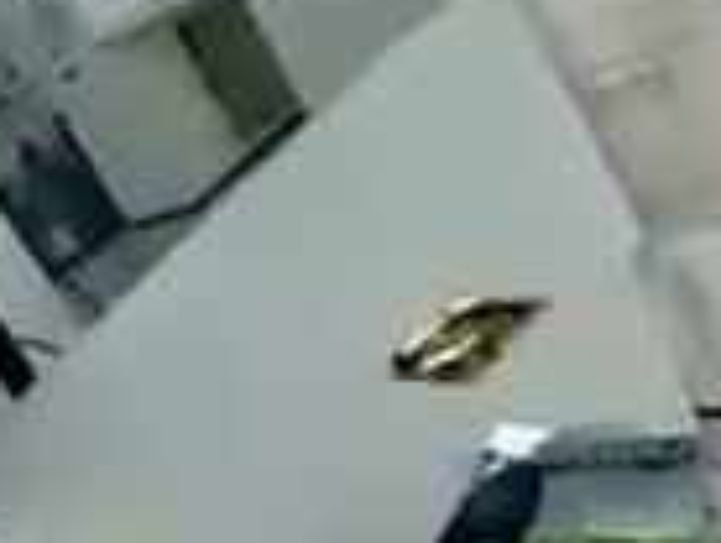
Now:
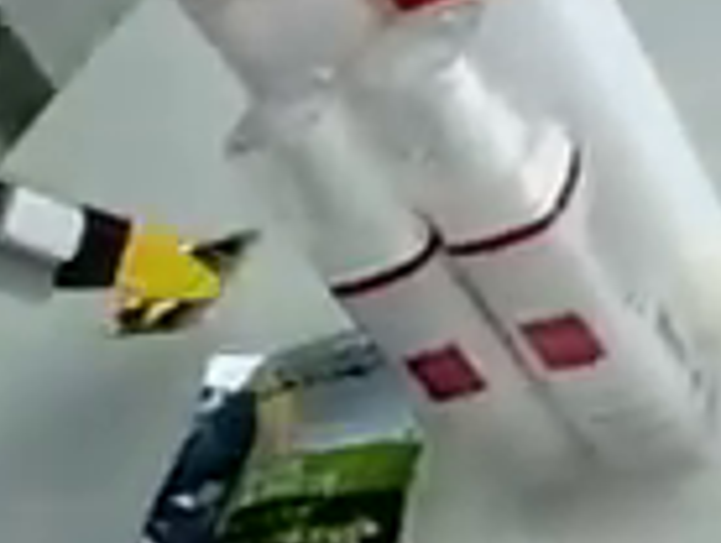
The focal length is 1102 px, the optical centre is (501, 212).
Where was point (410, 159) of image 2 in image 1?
out of view
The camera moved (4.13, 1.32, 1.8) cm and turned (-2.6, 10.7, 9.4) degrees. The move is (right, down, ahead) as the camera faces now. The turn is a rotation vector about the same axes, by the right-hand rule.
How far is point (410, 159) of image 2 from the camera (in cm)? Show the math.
Match in image 1: out of view, so can't triangulate
Estimated depth ≈ 21.9 cm
